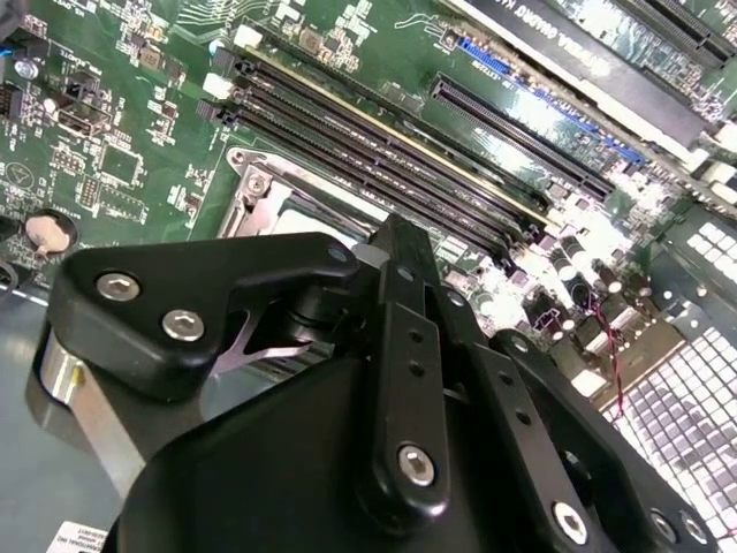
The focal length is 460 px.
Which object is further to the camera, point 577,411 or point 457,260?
point 457,260

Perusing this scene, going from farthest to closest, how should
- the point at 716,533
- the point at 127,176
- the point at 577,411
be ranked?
the point at 127,176
the point at 716,533
the point at 577,411

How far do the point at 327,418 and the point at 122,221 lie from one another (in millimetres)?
187

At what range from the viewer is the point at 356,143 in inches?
7.56

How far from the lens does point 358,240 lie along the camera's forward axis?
21.3 cm

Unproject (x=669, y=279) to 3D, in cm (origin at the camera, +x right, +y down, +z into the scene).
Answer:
(14.7, 0.3, 21.9)

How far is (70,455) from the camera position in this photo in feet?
0.620

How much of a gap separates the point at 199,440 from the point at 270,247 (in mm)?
52

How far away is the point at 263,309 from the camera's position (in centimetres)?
10.2

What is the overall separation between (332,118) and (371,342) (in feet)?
0.396

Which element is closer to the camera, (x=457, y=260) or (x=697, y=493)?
(x=697, y=493)

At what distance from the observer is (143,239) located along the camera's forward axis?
0.720 feet

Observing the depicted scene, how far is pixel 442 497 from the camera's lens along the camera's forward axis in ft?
0.206

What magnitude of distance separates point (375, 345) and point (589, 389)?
184 millimetres

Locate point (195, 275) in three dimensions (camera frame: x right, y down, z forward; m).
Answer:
(-0.032, 0.001, 0.086)

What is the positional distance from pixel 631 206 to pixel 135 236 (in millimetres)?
236

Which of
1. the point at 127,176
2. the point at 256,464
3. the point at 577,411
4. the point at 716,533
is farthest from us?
the point at 127,176

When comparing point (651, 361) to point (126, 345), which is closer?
point (126, 345)

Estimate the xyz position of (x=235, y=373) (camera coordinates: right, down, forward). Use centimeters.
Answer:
(-7.7, 5.9, 26.5)

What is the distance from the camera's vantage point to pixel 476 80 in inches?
7.11

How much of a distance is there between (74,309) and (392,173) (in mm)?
148

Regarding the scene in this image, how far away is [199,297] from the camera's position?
0.082 metres

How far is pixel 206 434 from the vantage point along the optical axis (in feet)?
0.210
